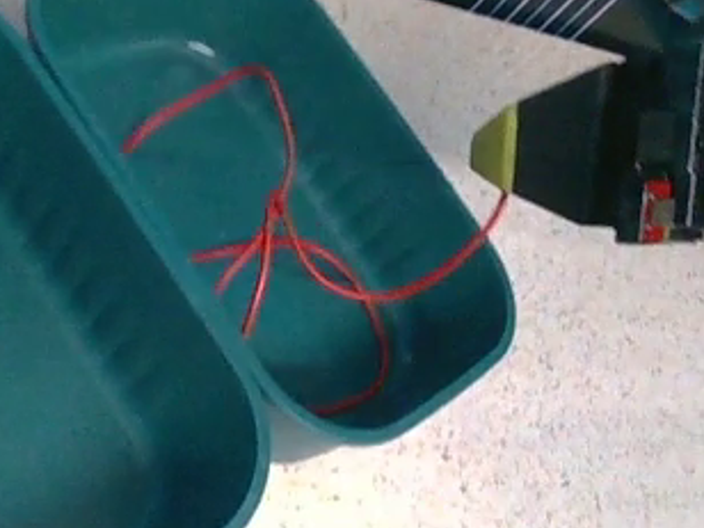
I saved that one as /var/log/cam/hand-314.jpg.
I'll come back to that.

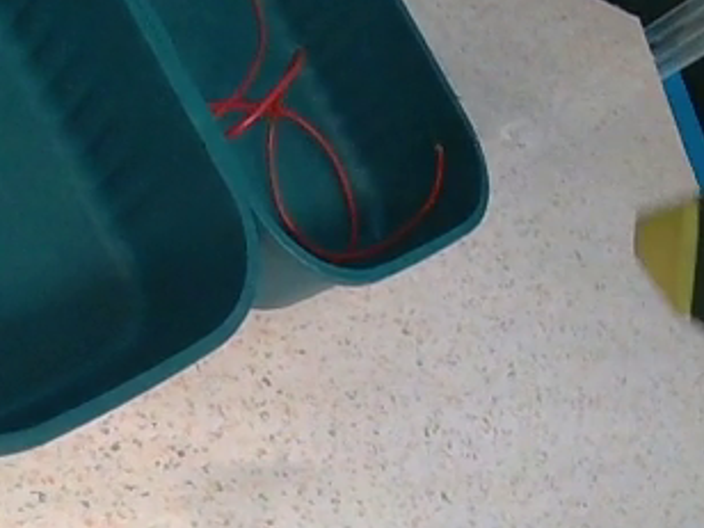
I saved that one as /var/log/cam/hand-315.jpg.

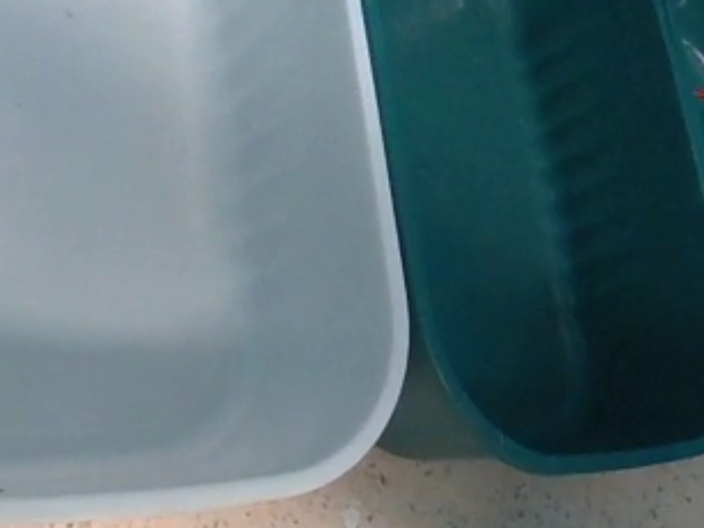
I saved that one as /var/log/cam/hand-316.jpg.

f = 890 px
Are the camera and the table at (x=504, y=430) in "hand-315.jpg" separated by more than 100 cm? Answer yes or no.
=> No
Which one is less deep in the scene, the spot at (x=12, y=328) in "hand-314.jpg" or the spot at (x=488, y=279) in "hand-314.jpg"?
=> The spot at (x=12, y=328) in "hand-314.jpg"
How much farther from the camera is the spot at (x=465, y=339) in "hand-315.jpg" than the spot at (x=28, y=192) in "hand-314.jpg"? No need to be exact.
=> 15 cm
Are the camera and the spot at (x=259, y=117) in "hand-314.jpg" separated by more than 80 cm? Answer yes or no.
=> No
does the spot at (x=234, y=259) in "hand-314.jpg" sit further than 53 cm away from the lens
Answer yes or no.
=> No
